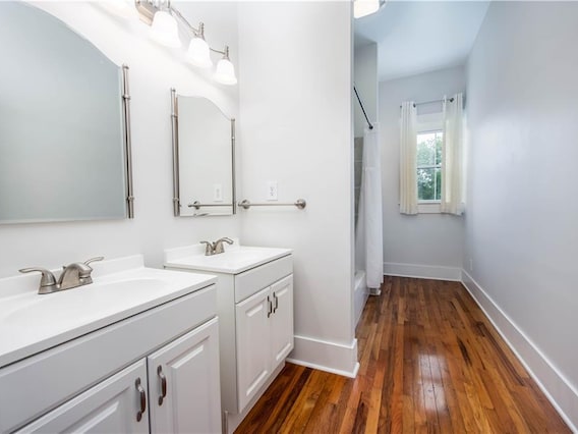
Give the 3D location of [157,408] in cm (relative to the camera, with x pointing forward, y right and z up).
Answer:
(84, -40, -59)

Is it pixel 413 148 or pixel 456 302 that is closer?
pixel 456 302

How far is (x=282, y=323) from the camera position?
5.23 ft

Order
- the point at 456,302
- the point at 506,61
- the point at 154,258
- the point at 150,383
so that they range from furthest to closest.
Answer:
1. the point at 456,302
2. the point at 506,61
3. the point at 154,258
4. the point at 150,383

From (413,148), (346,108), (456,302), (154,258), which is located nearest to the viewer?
(154,258)

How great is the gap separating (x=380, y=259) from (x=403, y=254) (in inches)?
46.2

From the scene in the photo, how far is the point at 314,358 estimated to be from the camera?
5.79 ft

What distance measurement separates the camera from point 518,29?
1.79 meters

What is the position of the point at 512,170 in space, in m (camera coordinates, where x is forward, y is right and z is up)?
(1.89, 1.67, 0.35)

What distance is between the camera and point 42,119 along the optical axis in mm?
984

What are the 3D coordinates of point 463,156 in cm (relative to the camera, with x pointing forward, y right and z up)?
(334, 229, 79)

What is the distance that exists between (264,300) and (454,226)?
322 cm

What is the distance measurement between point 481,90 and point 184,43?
9.34 ft

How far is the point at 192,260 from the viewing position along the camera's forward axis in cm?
143

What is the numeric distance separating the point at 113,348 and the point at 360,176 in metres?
2.85

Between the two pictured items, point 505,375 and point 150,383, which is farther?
point 505,375

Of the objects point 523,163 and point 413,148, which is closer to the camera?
point 523,163

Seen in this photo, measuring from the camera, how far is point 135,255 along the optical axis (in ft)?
4.16

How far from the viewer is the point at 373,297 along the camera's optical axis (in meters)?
3.06

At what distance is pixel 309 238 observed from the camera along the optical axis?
1.77 meters

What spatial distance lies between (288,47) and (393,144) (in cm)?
253

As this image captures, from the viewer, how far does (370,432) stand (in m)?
1.22

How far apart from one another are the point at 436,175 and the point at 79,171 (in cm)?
390
